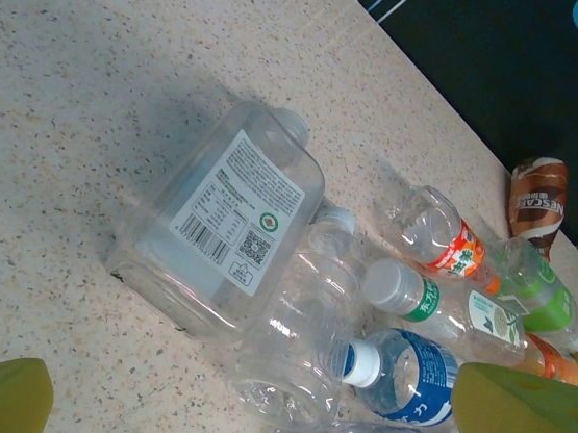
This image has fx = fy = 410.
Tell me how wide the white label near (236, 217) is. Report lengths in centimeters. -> 6cm
